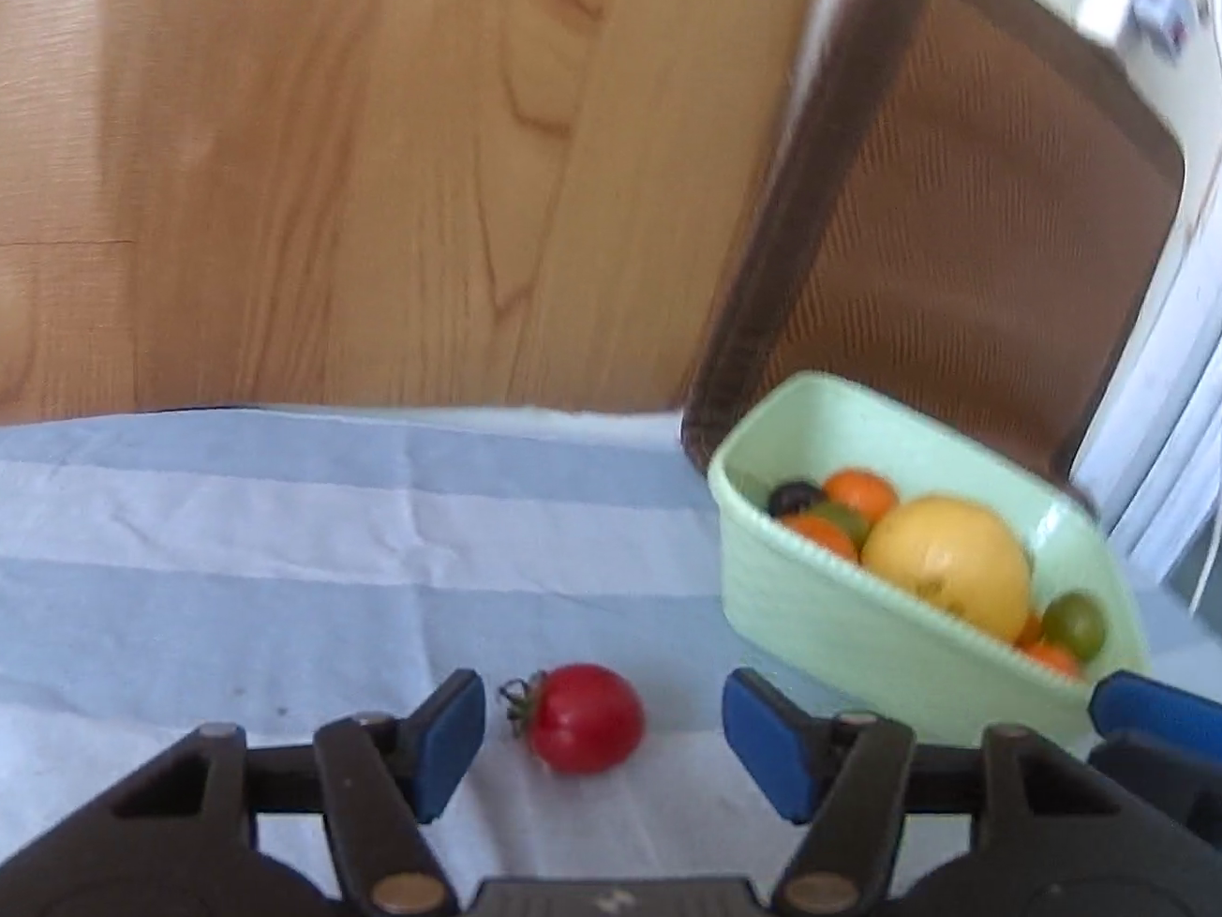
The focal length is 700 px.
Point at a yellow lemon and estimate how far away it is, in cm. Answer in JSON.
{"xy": [946, 566], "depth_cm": 20.0}
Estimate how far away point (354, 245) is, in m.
0.258
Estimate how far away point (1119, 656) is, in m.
0.204
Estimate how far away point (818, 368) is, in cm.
36.0
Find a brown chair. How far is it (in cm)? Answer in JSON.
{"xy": [954, 224], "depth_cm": 31.9}
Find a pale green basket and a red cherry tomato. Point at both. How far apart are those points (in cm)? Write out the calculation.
Pale green basket: pixel (823, 618), depth ≈ 20.2 cm
Red cherry tomato: pixel (586, 719), depth ≈ 15.8 cm
Difference in the image plane ≈ 7.1 cm
Depth difference = 20.2 - 15.8 = 4.4 cm
Straight-line distance = sqrt(difference in the image plane^2 + depth difference^2) = sqrt(7.1^2 + 4.4^2) = 8.4 cm
